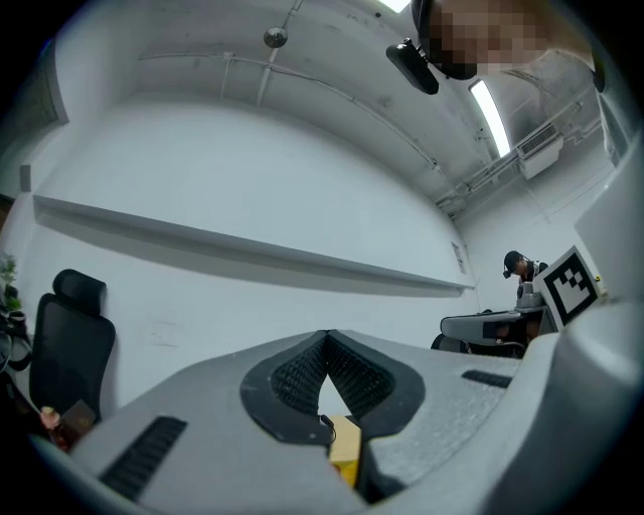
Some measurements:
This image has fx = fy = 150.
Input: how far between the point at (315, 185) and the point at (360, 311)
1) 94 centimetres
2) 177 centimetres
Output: 1)
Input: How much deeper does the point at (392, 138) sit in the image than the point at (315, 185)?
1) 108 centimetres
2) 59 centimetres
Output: 2)
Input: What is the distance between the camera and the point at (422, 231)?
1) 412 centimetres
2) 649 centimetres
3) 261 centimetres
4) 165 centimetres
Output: 4)
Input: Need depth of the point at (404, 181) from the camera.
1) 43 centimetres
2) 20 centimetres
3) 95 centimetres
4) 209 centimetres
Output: 4)
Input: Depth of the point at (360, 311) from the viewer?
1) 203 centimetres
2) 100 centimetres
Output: 2)
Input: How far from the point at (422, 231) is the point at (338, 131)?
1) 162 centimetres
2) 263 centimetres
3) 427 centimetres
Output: 1)
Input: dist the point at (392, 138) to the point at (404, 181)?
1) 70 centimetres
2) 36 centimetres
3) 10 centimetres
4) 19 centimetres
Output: 1)
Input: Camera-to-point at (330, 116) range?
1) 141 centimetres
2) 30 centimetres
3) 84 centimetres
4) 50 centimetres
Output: 1)
